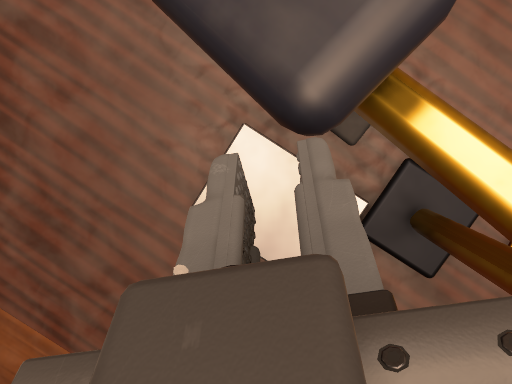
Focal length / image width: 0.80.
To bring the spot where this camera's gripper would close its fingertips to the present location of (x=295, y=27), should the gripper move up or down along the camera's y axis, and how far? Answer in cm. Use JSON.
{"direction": "up", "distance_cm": 5.6}

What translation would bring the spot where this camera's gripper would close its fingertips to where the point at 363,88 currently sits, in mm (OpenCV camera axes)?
(33, -33, -4)

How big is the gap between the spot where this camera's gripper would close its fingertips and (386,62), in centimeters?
5.9

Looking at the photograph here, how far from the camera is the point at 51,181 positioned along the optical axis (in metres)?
0.531

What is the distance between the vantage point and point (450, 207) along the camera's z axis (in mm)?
486

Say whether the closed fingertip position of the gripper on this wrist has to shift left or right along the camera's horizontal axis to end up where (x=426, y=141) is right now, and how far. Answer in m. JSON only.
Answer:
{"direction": "right", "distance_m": 0.065}

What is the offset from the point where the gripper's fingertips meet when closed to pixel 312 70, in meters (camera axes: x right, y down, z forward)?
(0.013, -0.038, -0.009)

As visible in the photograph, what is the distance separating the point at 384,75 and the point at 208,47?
7.6 cm

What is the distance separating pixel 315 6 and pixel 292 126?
44 millimetres

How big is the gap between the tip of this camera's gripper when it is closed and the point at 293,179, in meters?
0.342

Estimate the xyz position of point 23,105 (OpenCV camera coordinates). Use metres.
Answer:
(-0.293, -0.109, 0.522)

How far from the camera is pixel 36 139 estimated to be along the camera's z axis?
1.726 ft

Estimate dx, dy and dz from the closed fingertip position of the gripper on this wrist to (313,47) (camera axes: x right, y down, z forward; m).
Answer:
(0.014, -0.046, -0.009)

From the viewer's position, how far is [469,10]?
474 mm

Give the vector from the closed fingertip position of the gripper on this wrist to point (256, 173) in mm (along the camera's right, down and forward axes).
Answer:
(-6, -17, 342)

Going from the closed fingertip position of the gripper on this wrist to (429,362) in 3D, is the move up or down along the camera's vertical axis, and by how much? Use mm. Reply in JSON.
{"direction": "down", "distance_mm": 31}

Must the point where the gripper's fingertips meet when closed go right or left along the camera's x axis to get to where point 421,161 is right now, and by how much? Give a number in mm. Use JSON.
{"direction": "right", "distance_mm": 65}

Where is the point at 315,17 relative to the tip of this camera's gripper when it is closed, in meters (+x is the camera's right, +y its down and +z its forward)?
(0.015, -0.058, -0.006)

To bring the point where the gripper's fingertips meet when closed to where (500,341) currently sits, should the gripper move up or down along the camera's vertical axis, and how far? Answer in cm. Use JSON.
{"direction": "down", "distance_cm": 2.8}

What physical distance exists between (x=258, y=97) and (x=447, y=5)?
76 mm
